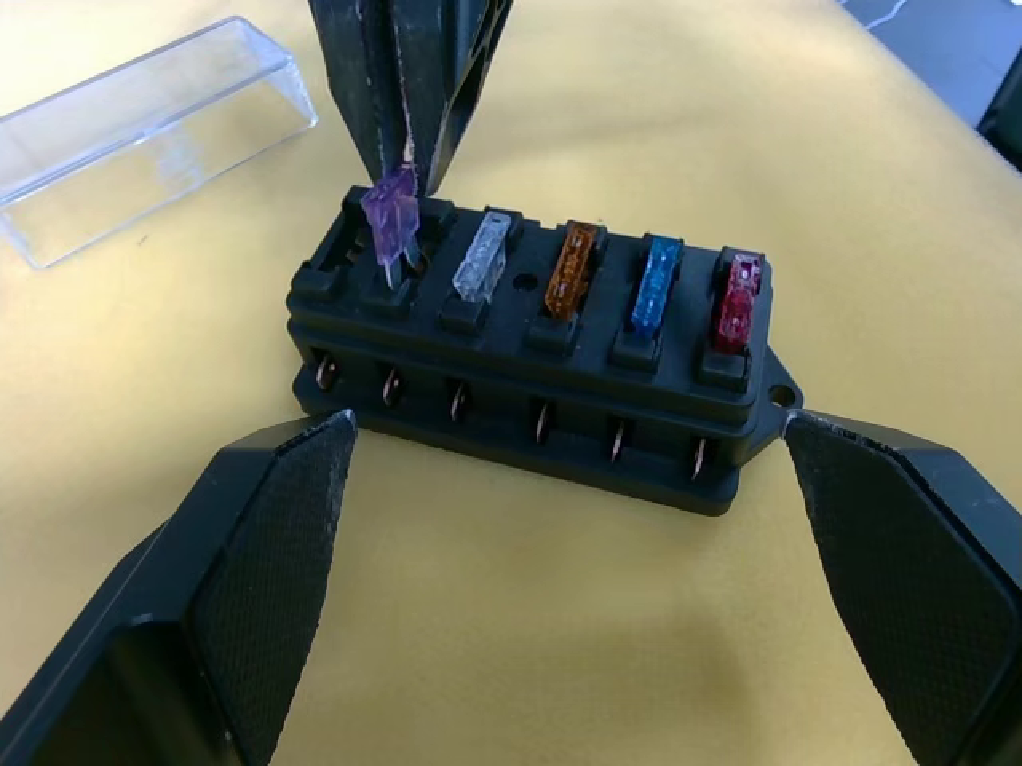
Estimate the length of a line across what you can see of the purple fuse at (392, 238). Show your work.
Real span: about 2.1 cm
Edges: (387, 176), (397, 287)
Span in pixels = sqrt((397 - 387)^2 + (287 - 176)^2) = 111 px
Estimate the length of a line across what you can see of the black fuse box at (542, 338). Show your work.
Real span: about 10.4 cm
Edges: (294, 276), (801, 403)
Span in pixels = sqrt((801 - 294)^2 + (403 - 276)^2) = 523 px
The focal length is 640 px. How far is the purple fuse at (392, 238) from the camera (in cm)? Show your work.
Depth = focal length * real span / span in pixels = 640 * 2.1 / 111 = 12.1 cm
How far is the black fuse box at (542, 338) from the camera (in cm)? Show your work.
Depth = focal length * real span / span in pixels = 640 * 10.4 / 523 = 12.7 cm
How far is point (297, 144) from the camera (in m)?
0.198
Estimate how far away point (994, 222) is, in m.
0.170
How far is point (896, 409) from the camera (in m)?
0.138
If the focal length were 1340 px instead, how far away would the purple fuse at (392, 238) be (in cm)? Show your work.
Depth = focal length * real span / span in pixels = 1340 * 2.1 / 111 = 25.4 cm
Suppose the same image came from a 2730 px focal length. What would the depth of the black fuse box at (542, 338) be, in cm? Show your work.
Depth = focal length * real span / span in pixels = 2730 * 10.4 / 523 = 54.3 cm
